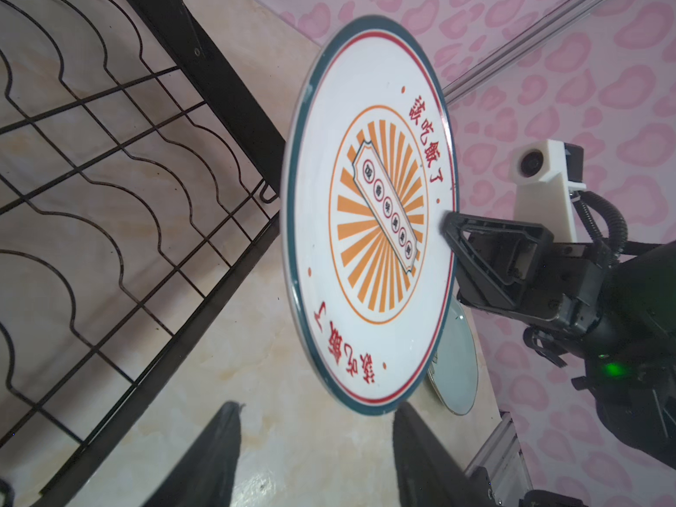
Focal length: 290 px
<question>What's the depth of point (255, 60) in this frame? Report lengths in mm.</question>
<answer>Looking through the camera, point (255, 60) is about 386 mm away.</answer>
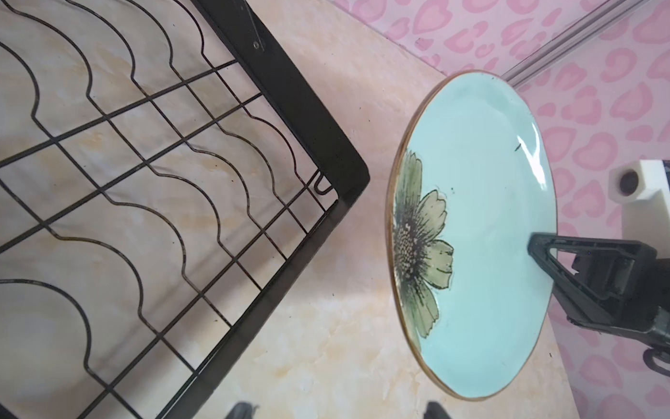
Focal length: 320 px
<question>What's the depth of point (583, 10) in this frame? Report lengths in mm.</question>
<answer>Looking through the camera, point (583, 10) is about 661 mm away.</answer>
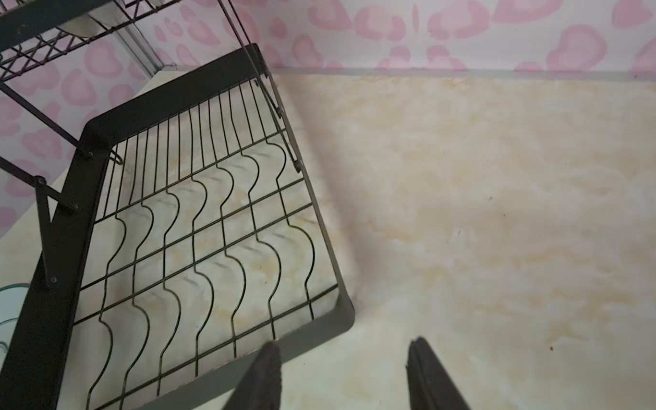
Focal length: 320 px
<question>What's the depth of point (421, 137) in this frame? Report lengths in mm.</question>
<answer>Looking through the camera, point (421, 137) is about 372 mm away.</answer>
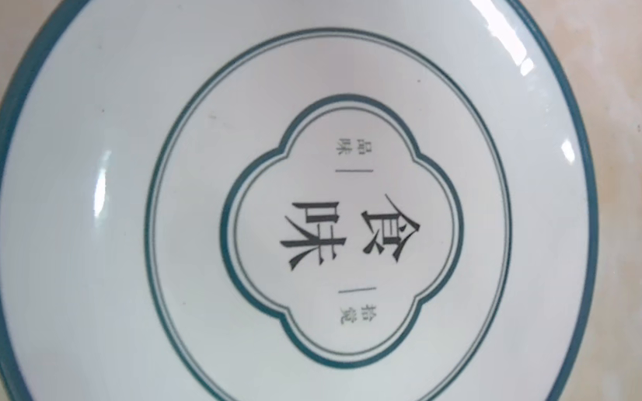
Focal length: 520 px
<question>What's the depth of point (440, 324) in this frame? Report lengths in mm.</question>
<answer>Looking through the camera, point (440, 324) is about 194 mm away.</answer>
